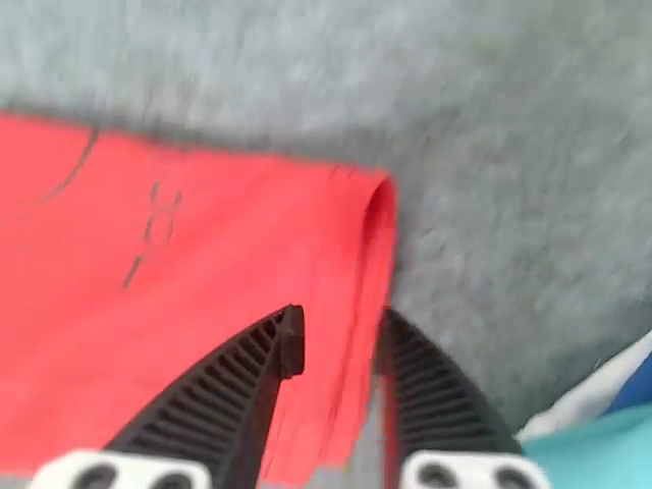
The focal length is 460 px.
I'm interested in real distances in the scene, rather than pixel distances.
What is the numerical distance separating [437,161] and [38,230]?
0.17m

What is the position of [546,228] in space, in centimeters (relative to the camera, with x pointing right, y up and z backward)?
(8.9, 0.7, -19.5)

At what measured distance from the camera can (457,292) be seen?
19.9 cm

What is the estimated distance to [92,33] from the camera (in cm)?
18.2

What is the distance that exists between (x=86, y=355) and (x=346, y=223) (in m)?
0.13

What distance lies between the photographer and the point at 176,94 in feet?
0.61

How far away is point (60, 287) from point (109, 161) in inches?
2.31

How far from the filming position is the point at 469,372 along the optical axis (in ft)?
0.68

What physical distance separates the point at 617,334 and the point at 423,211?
0.10m

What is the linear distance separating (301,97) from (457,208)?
0.08 metres

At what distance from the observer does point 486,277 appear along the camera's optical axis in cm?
19.8

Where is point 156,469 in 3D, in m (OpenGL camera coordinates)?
(-0.028, -0.035, -0.071)

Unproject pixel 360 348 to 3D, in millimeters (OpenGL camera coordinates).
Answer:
(10, -45, -201)

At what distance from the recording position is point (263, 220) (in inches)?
7.49

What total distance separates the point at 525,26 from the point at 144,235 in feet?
0.58

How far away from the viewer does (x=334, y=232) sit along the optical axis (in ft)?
0.62

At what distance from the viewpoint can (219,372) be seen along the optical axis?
101mm

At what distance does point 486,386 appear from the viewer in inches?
8.17
